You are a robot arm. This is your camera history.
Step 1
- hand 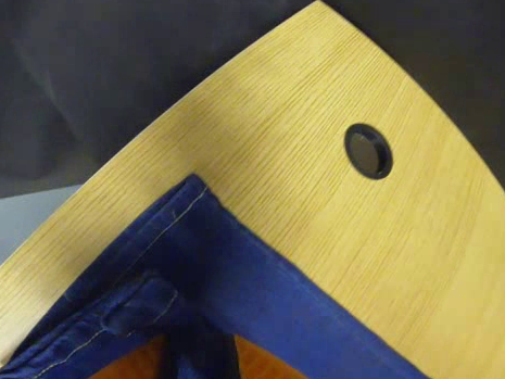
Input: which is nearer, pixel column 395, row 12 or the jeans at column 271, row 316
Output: the jeans at column 271, row 316
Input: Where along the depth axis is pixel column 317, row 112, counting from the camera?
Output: 32.9cm
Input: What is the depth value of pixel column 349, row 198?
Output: 31.2cm
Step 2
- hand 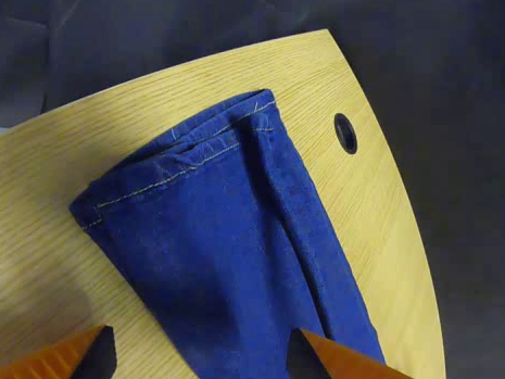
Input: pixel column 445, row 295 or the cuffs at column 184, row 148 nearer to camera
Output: the cuffs at column 184, row 148
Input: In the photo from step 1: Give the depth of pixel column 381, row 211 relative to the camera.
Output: 32.4cm
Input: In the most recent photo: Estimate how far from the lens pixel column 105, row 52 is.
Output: 60.3cm
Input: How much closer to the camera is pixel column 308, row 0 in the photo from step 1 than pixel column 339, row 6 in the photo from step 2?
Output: 8.2cm
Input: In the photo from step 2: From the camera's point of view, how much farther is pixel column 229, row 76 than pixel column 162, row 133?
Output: 7.8cm
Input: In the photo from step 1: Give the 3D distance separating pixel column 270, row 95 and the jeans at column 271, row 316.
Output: 21.7cm
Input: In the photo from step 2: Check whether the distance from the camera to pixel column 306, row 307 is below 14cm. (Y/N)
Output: N
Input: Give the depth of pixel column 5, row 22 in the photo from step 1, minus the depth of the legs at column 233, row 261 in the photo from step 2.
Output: 17.1cm
